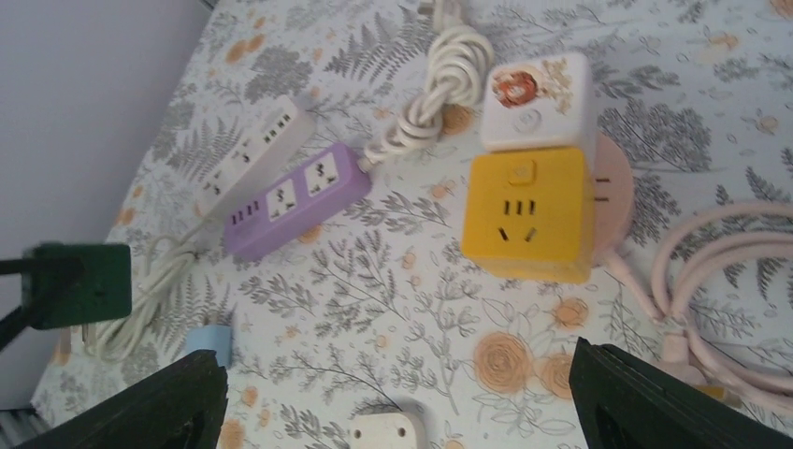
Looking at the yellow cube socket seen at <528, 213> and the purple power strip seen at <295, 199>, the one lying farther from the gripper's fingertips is the purple power strip.
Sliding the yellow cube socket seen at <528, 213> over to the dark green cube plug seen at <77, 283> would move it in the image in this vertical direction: down.
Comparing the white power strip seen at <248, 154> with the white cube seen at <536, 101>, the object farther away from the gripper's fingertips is the white power strip.
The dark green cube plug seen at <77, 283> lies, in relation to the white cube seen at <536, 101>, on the left side of it in the image.
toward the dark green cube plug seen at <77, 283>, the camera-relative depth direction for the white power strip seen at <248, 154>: closer
